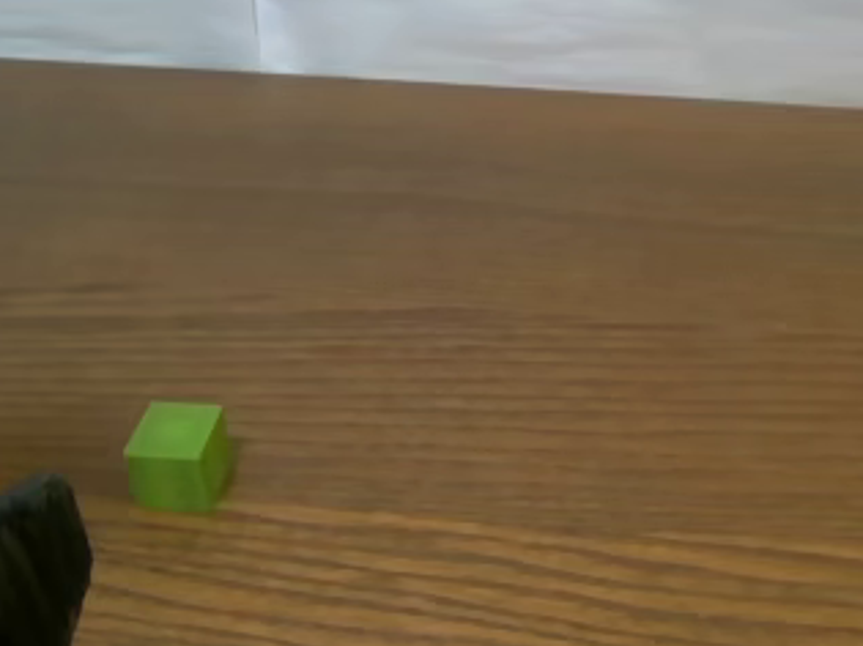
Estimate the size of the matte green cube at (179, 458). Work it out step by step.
Physical size ≈ 3.7 cm
Edge pixels: (179, 403), (179, 510)
Size in the image = 510 - 403 = 107 px
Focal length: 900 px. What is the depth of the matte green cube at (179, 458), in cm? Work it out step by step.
Depth = focal length * physical size / size in the image = 900 * 3.7 / 107 = 31.1 cm
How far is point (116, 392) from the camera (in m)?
0.365
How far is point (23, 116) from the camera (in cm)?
58.1
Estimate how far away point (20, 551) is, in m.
0.086
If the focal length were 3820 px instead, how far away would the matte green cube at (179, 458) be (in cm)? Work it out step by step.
Depth = focal length * physical size / size in the image = 3820 * 3.7 / 107 = 132.1 cm
